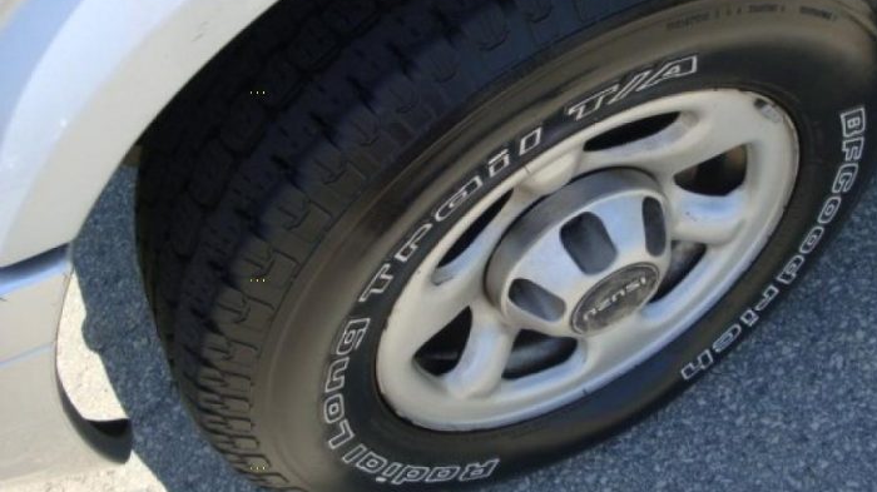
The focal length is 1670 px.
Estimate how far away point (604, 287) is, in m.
1.547
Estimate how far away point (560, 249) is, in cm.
150.4
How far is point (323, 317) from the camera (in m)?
1.394
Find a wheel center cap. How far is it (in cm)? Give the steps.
Location: (583, 256)
Endpoints: (501, 313), (663, 197)
Size in the image = √((663 - 501)² + (313 - 197)²) = 199 px
Actual size ≈ 18.1 cm
Depth = focal length · actual size / size in the image = 1670 · 18.1 / 199 = 151.9 cm
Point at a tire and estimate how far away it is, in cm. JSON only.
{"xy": [482, 117], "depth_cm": 132.6}
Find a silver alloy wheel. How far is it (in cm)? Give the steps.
Location: (586, 258)
Endpoints: (387, 401), (789, 119)
Size in the image = √((789 - 387)² + (401 - 119)²) = 491 px
Actual size ≈ 45.5 cm
Depth = focal length · actual size / size in the image = 1670 · 45.5 / 491 = 154.8 cm
